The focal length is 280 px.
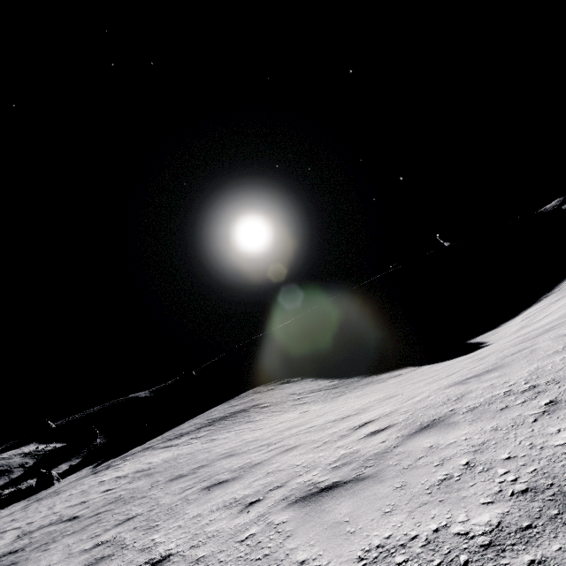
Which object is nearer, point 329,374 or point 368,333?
point 329,374

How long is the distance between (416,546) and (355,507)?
937mm

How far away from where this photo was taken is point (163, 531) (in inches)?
185

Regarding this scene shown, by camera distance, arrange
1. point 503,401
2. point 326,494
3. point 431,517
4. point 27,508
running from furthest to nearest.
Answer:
point 27,508
point 503,401
point 326,494
point 431,517

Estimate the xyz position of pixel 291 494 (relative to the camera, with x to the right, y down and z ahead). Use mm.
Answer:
(111, 2801, 3742)

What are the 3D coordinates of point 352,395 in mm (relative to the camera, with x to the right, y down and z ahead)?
(4833, 7850, 19703)

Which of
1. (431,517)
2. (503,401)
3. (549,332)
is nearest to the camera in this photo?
(431,517)

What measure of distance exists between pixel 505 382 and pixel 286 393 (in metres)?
30.5

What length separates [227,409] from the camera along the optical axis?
3384cm

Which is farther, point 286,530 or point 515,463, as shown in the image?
point 286,530

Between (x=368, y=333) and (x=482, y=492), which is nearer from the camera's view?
(x=482, y=492)

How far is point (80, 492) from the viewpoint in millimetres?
15344

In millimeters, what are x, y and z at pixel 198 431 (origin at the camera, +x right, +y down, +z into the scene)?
(-7470, 13102, 25031)

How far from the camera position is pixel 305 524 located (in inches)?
109

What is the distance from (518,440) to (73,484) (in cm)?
2876

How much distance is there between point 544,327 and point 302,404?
1728 cm

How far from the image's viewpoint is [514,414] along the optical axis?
3.12m

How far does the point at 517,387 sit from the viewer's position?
3.93 m

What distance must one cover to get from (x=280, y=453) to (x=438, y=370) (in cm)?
1093

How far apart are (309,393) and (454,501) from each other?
29051 mm

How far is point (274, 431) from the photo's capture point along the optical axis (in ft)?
41.3

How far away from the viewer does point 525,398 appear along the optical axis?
11.2ft

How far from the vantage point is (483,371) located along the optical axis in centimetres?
586
